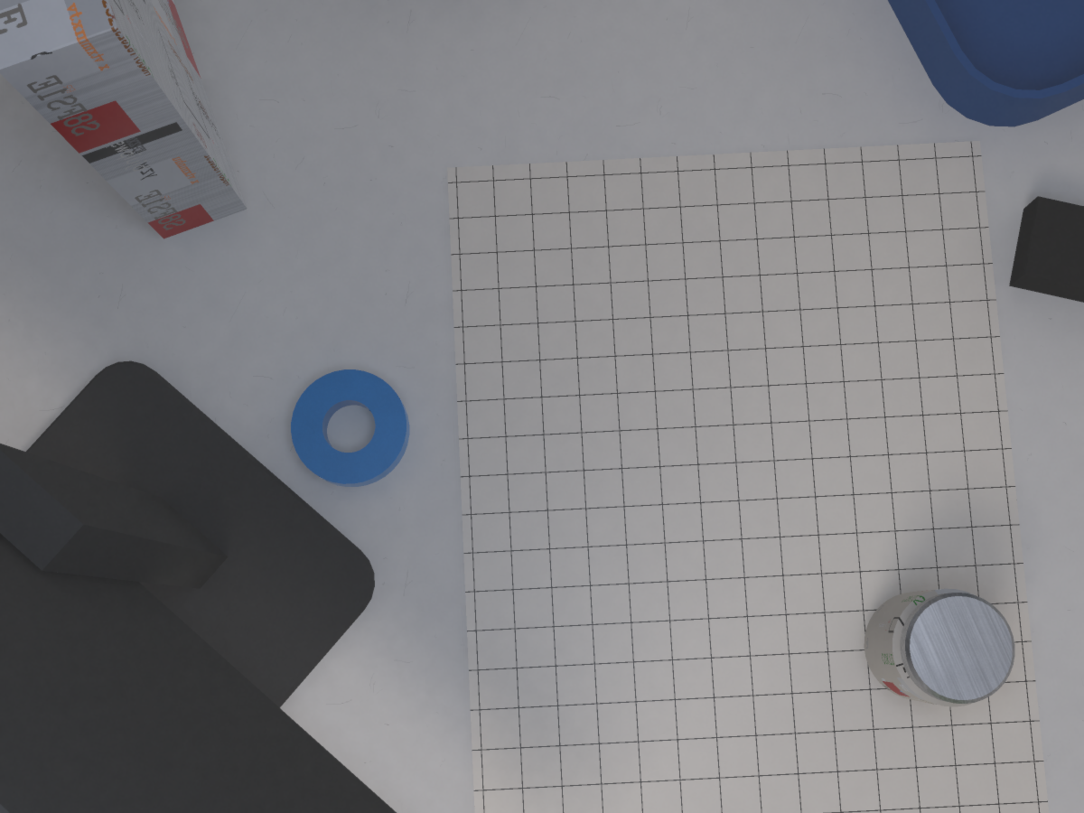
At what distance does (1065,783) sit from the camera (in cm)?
84.3

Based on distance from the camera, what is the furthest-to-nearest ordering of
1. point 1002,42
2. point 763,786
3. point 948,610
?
point 1002,42, point 763,786, point 948,610

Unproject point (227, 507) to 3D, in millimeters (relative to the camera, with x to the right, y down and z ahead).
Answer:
(-190, 61, 861)

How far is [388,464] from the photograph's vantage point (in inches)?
33.66

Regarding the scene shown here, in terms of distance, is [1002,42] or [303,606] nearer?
[303,606]

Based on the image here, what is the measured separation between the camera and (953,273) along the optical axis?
0.89 meters

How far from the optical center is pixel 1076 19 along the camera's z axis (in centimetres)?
91.4

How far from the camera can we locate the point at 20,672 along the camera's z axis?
451mm

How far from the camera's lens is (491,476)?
2.860 ft

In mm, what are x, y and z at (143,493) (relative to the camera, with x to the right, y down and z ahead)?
(-228, 50, 815)

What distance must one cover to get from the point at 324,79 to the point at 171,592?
33.7 centimetres

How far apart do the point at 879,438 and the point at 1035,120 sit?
0.755 feet

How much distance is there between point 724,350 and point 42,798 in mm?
583

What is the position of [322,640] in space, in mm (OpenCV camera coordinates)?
(-130, 139, 848)

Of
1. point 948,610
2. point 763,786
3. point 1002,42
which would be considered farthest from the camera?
point 1002,42

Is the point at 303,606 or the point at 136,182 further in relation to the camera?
the point at 303,606

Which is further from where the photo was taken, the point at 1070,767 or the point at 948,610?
the point at 1070,767

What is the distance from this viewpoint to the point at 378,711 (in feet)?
2.79

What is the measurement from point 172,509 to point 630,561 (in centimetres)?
27.6

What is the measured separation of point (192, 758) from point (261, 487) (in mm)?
358

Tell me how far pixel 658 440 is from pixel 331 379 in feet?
0.67

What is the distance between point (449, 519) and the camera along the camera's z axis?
2.851ft

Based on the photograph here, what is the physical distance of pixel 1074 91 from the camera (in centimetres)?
87.1
